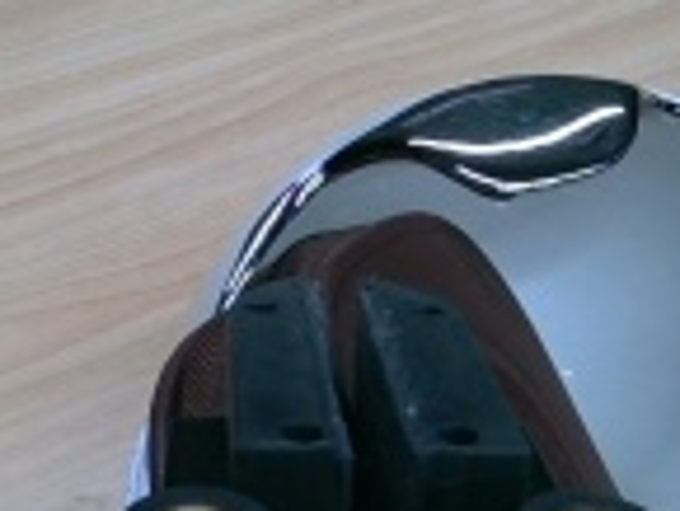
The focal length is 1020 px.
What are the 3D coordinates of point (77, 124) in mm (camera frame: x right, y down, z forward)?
(-91, -45, 345)

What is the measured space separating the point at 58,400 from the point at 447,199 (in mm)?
143

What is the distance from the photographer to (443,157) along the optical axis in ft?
0.568

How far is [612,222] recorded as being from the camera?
8.76 inches

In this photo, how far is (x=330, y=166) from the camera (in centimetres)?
17.8

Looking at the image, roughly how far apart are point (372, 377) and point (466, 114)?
93 millimetres

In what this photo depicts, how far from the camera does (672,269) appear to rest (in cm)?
22.2

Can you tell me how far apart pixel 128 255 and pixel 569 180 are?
0.557 ft

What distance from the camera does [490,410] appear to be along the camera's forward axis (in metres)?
0.085

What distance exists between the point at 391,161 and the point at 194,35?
0.739 ft

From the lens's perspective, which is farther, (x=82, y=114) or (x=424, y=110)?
(x=82, y=114)

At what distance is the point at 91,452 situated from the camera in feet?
0.862

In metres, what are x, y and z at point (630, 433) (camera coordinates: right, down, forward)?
(0.065, 0.041, 0.238)

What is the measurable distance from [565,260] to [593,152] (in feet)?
0.183

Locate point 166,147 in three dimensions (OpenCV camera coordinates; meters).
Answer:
(-0.059, -0.036, 0.340)

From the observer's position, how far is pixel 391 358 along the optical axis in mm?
94

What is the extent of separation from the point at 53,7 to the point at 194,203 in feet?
0.393

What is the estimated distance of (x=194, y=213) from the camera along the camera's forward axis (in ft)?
1.055

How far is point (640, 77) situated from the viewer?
14.94 inches
